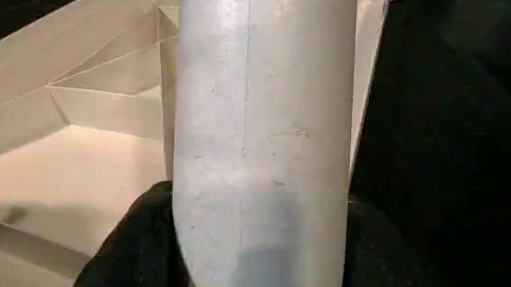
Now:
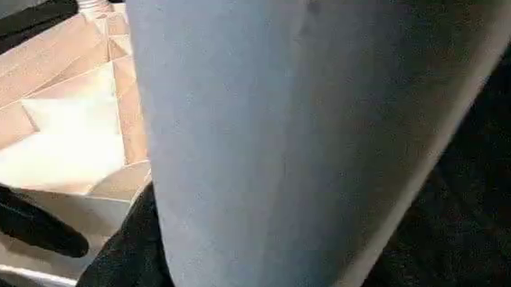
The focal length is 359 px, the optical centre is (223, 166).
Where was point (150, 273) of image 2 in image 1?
on the gripper
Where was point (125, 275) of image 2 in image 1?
on the gripper
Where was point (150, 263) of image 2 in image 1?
on the gripper
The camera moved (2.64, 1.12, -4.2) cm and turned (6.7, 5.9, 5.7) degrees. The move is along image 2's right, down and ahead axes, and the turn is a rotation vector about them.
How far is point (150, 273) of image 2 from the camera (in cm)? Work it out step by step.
Match in image 1: it moves with the camera, so can't triangulate
Depth by eye ≈ 7.3 cm
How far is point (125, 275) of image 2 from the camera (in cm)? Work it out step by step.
Match in image 1: it moves with the camera, so can't triangulate
Depth by eye ≈ 7.1 cm
